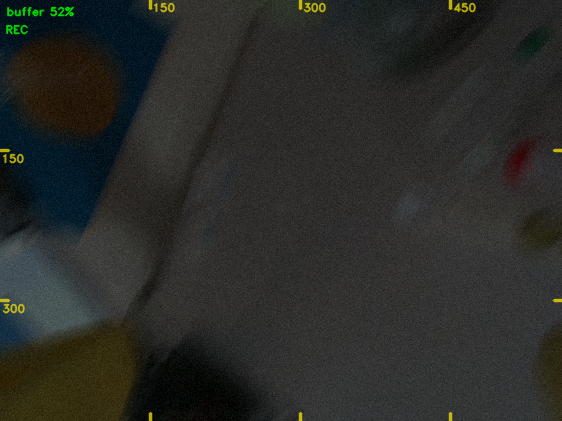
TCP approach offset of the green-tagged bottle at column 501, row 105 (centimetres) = 27.0
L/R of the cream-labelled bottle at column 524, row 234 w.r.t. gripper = right
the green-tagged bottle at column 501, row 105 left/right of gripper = right
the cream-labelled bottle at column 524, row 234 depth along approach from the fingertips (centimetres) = 17.0
